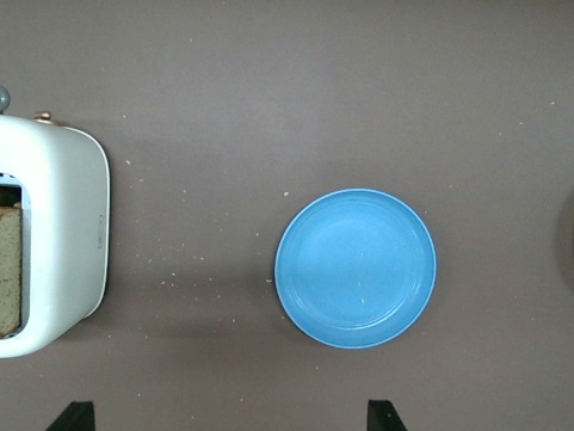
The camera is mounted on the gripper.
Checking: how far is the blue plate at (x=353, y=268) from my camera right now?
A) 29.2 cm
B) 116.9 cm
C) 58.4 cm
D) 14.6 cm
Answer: C
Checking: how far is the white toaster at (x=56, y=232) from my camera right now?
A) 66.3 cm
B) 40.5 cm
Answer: B
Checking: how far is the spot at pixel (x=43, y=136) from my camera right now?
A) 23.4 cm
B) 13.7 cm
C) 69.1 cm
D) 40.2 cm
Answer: D
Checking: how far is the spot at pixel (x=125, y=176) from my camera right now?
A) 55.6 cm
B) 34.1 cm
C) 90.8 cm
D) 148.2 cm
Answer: A
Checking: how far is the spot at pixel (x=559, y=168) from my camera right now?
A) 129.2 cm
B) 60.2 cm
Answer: B
